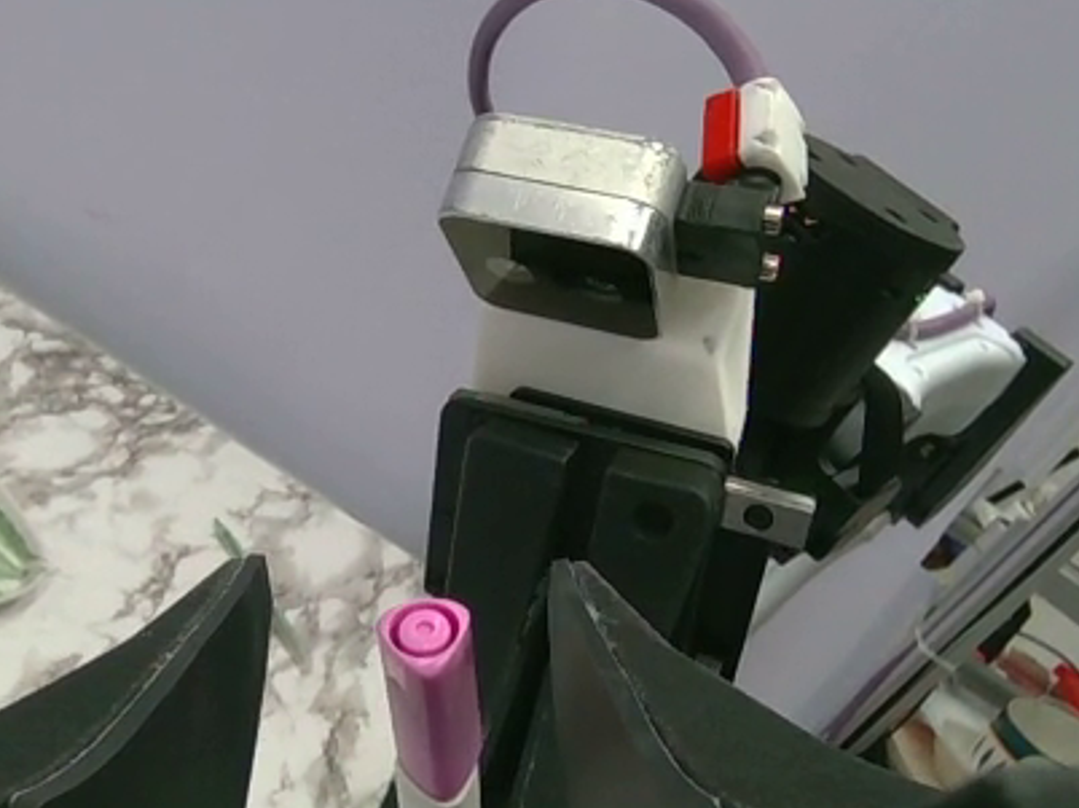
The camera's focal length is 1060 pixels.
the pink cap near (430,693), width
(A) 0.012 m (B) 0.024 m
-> (A)
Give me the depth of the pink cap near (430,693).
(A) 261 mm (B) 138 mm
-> (B)
